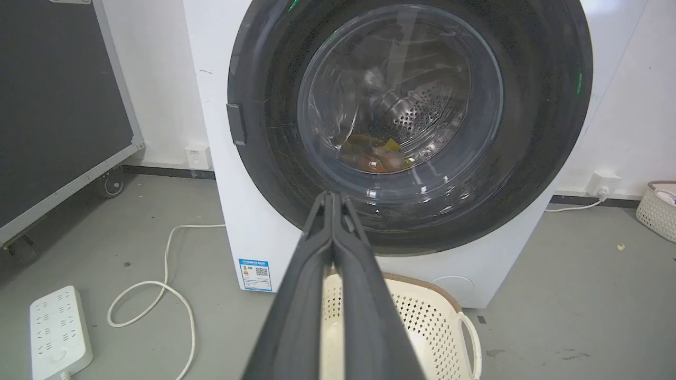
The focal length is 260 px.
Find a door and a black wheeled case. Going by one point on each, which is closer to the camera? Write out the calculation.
Door: at (264, 174), depth ≈ 42.7 cm
Black wheeled case: at (57, 105), depth ≈ 70.9 cm
Comparison: 42.7 < 70.9
Closer to the camera: door
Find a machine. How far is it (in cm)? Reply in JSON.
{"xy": [310, 172], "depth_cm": 44.8}
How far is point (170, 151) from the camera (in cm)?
109.0
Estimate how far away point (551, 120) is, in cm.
34.1
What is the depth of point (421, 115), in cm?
42.7
